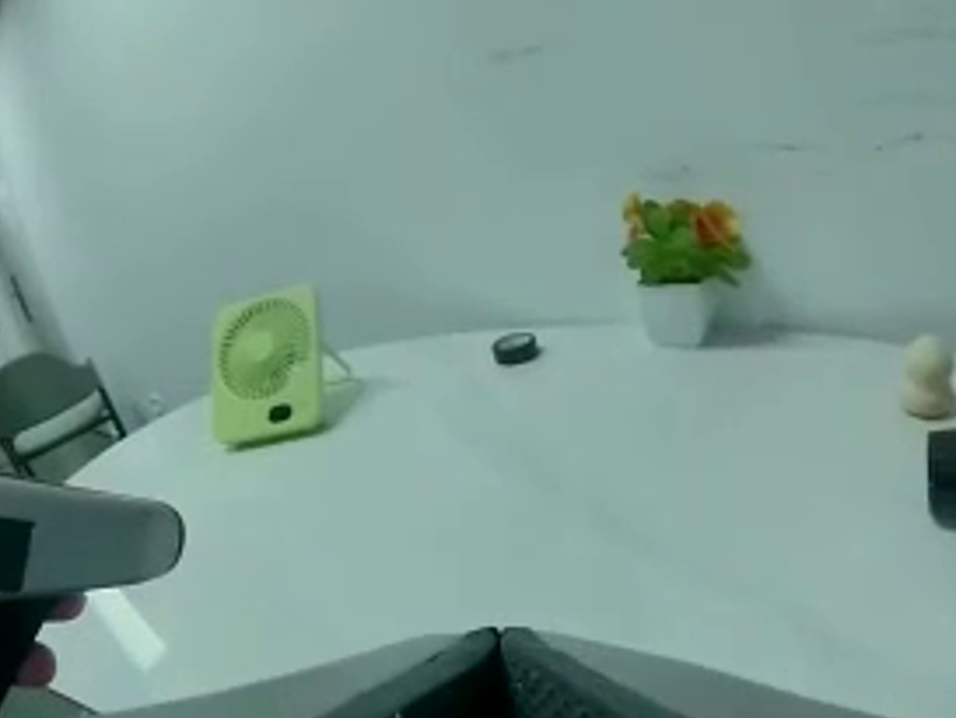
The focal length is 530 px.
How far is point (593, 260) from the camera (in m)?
0.586
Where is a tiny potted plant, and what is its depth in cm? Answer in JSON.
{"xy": [684, 250], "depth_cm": 44.7}
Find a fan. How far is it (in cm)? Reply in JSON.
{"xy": [271, 334], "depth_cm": 55.3}
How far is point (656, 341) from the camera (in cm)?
52.8
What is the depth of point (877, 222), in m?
0.404
